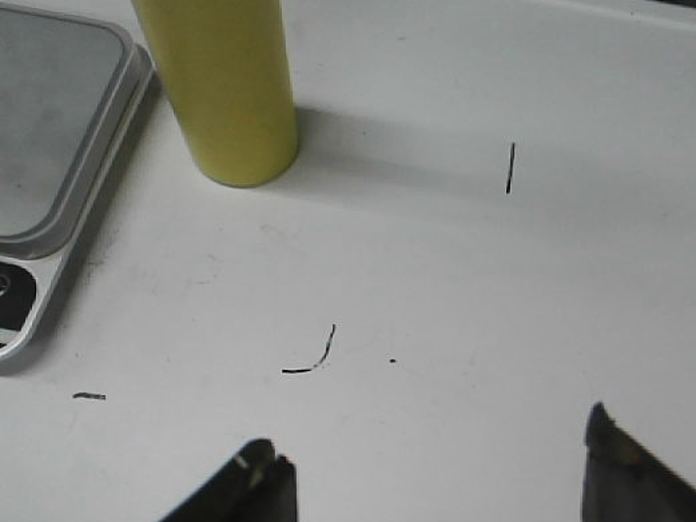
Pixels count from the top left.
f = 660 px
- Relative to the cup, which way, left or right in the camera view, is the gripper's sideways misalignment?
A: right B: left
- A
- Turn this picture through a half turn: is the cup then on the left or right of it?
A: right B: left
- A
- Before grasping, the arm should get the scale near [75, 76] into the image centre. Should the camera yaw right or left?
A: left B: right
- A
